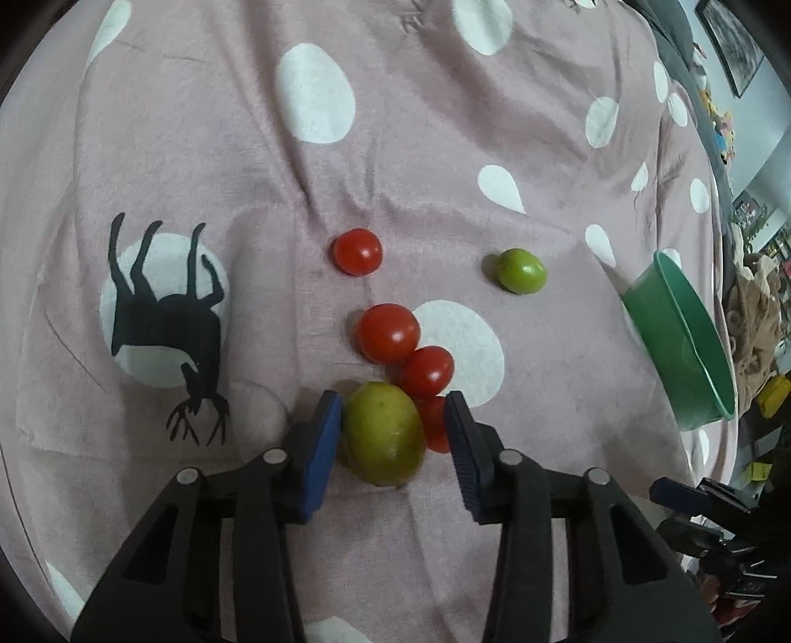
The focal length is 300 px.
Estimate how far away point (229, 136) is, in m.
0.12
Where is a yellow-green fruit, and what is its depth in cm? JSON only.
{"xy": [383, 432], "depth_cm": 10.0}
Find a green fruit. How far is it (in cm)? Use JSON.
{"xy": [522, 270], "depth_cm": 20.4}
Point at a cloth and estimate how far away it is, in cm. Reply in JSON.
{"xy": [346, 148], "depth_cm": 16.4}
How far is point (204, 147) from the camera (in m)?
0.11
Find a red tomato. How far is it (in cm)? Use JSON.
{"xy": [435, 423], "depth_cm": 12.4}
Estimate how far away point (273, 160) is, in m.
0.14
